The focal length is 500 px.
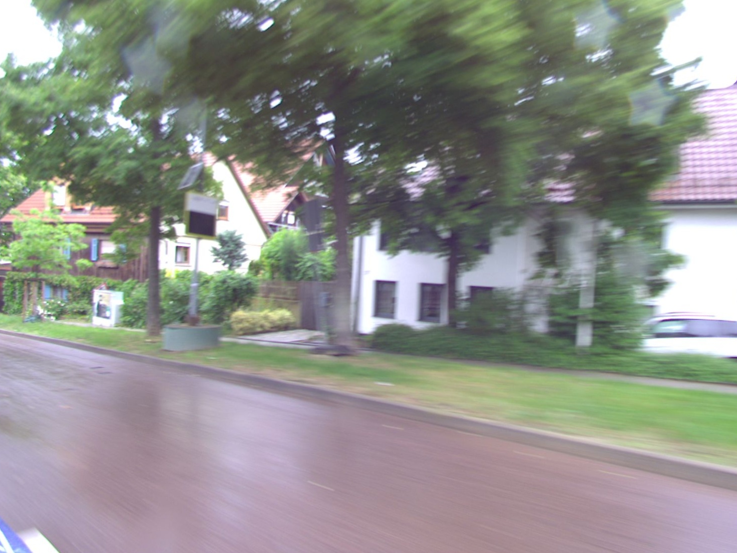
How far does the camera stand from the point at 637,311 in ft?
33.7

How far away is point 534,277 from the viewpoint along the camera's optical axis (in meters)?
14.2

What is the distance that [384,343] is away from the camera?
1384 centimetres

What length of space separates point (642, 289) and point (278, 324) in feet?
46.0

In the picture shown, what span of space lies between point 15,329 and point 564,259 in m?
18.4

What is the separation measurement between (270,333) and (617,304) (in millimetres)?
13082

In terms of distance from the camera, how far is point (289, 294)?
71.8 ft

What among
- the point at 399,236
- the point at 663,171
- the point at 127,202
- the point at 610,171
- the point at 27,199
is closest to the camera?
the point at 663,171

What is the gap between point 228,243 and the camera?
85.8 ft

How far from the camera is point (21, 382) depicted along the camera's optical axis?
27.1 ft

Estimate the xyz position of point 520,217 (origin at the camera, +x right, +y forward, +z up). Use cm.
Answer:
(418, 1354, 157)

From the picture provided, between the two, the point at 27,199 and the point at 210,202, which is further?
the point at 27,199

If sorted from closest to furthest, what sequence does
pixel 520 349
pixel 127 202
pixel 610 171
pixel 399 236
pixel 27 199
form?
pixel 610 171 < pixel 520 349 < pixel 127 202 < pixel 399 236 < pixel 27 199

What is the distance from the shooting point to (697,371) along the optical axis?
9.08 metres

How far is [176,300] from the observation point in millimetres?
20442

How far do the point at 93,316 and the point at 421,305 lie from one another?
1577 cm

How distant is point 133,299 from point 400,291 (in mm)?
12509

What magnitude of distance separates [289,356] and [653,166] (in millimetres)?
7429

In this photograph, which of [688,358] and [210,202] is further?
[210,202]

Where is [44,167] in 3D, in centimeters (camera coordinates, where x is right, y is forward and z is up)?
(-782, 1255, 255)

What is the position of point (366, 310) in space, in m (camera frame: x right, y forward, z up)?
(-0.07, 19.63, -1.29)

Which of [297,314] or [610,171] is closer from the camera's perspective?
[610,171]

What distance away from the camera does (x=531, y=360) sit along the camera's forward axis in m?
11.1
